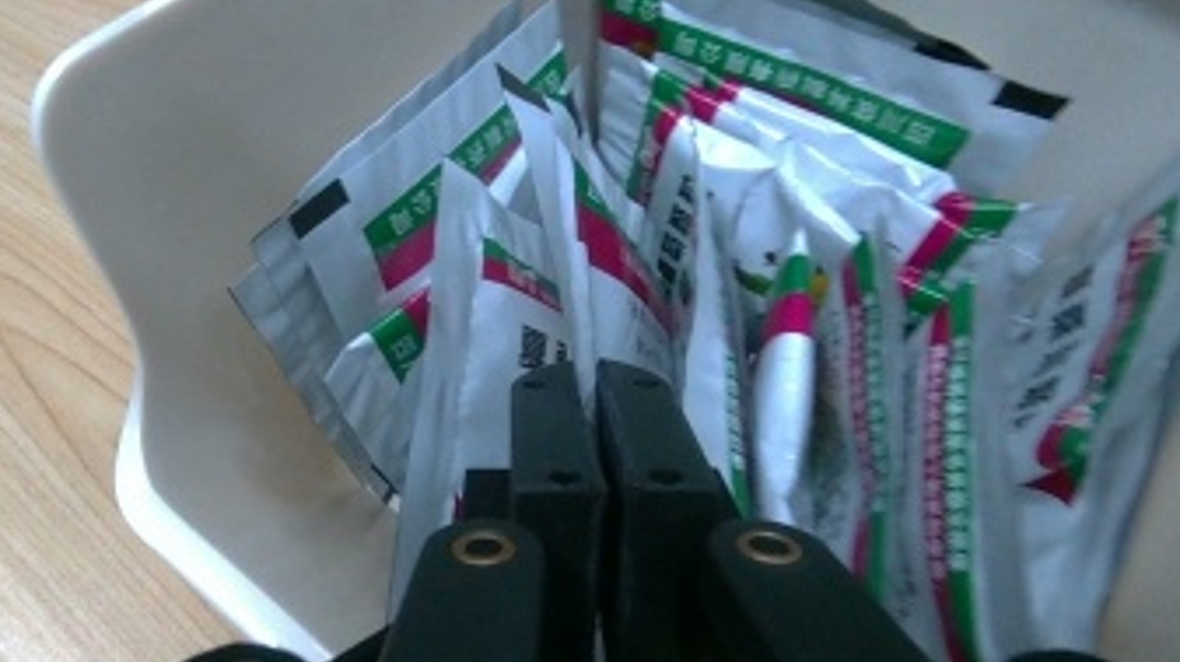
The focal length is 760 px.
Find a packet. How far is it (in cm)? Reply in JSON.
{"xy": [1111, 306], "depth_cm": 12.1}
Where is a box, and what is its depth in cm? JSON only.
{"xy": [204, 99], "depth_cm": 9.5}
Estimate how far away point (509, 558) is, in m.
0.069
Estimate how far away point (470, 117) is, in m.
0.127
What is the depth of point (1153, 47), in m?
0.116
